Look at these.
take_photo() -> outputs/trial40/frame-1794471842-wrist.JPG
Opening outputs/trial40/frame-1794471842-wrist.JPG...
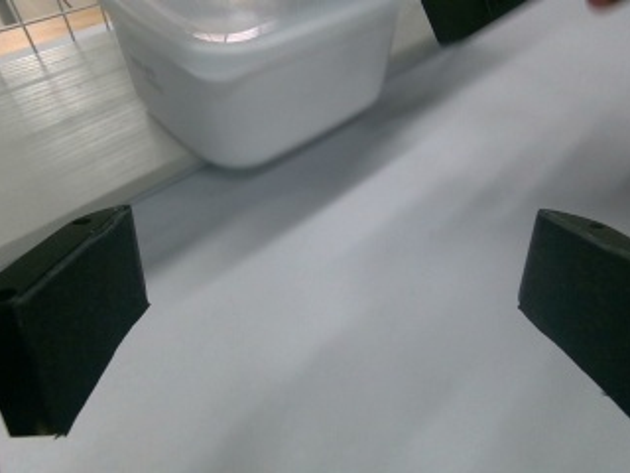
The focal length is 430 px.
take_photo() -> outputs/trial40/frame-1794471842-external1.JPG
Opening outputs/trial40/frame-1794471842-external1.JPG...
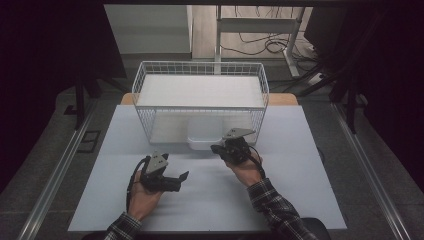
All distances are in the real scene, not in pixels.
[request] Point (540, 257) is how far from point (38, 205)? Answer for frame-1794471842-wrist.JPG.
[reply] Around 7.8 in
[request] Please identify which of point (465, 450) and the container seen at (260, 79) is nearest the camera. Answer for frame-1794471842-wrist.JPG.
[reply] Point (465, 450)
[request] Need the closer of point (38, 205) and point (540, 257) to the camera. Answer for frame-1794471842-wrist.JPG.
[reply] Point (540, 257)
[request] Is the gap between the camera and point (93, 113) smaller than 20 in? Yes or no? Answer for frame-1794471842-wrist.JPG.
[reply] Yes
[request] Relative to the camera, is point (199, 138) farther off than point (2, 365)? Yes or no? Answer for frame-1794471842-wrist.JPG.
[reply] Yes
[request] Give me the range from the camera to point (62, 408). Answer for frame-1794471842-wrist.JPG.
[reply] Around 2.6 in
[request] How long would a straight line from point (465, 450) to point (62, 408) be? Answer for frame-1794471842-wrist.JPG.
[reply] Around 5.0 in
